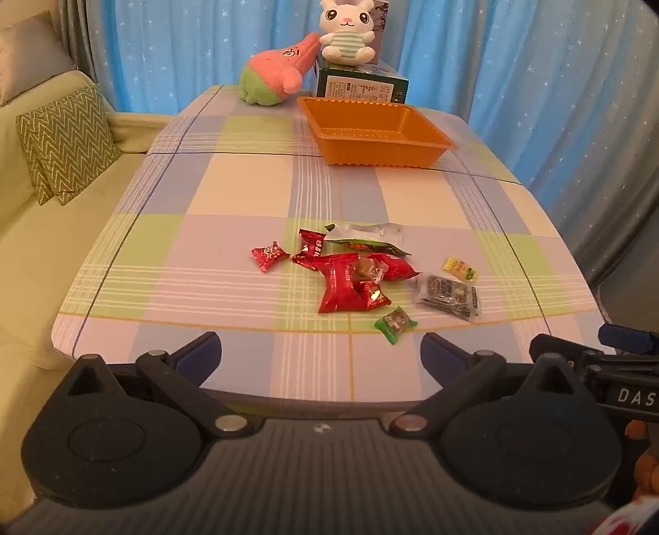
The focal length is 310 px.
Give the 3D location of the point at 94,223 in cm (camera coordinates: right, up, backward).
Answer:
(-75.4, 12.2, -81.6)

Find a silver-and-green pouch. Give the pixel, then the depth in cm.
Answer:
(366, 238), 38.7 cm

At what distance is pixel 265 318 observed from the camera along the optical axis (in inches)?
12.53

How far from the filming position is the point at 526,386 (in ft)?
0.217

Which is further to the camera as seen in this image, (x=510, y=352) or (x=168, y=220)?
(x=168, y=220)

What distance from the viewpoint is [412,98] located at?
3.095 ft

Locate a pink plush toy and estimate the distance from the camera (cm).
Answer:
[280, 68], 62.6 cm

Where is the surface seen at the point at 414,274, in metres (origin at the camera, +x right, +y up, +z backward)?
(0.115, -0.017, -0.364)

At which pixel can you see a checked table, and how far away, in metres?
(231, 197), 0.443 metres

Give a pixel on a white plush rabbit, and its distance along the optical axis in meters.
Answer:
(348, 30), 0.544 meters

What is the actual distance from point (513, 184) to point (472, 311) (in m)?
0.450

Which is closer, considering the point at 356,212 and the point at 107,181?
the point at 356,212

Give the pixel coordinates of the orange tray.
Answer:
(433, 142)

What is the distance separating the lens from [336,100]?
1.962 feet

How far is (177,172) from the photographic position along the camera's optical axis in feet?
1.550

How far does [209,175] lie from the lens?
1.558 feet

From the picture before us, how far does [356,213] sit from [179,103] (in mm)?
1142

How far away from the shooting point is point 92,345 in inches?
10.14

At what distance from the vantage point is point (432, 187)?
0.532 meters

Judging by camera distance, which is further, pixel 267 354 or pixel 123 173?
pixel 123 173

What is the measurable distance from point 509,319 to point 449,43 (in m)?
0.896

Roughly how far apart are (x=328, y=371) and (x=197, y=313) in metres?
0.151

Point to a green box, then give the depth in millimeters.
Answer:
(363, 88), 613 millimeters
